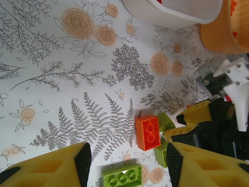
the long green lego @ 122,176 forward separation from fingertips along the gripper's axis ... 3.1 in
